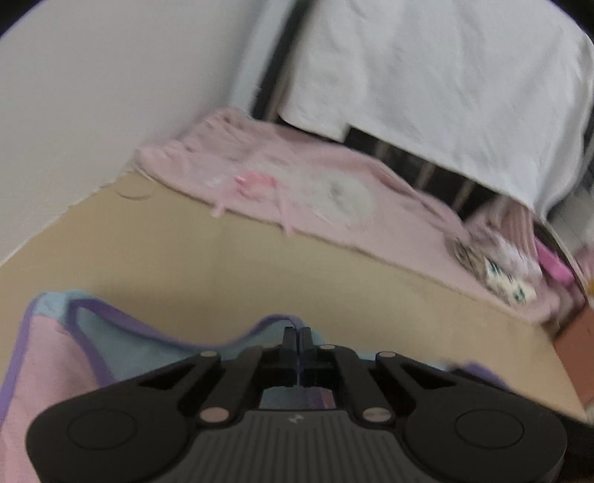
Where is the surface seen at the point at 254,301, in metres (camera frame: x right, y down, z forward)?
(-0.036, 0.027, 0.227)

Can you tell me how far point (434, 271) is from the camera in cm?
39.3

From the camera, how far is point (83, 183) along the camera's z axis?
0.23m

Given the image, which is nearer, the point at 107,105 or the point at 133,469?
the point at 133,469

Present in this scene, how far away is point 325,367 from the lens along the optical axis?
10.2 centimetres

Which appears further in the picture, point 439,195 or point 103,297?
point 439,195

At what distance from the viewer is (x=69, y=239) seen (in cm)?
19.2

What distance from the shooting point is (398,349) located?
24.1cm

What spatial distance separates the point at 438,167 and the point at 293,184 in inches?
17.47

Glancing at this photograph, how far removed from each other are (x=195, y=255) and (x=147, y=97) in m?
0.25

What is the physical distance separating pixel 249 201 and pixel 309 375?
0.901 ft

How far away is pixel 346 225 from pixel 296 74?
0.34m

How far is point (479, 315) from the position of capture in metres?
0.36

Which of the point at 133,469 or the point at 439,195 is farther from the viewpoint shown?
the point at 439,195

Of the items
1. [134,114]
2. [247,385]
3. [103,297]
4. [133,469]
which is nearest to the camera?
[133,469]

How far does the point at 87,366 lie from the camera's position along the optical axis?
12.5cm

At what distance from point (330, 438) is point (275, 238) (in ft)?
0.90

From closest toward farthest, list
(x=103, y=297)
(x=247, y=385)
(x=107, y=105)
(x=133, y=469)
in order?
(x=133, y=469) < (x=247, y=385) < (x=103, y=297) < (x=107, y=105)

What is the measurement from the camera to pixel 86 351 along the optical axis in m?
0.13

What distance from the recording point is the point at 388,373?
0.09 m

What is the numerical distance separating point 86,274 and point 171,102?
0.33 metres

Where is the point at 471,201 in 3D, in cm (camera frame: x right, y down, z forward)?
(47.8, -18.6, 63.6)

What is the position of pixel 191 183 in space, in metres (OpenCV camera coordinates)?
(-0.137, -0.109, 0.325)
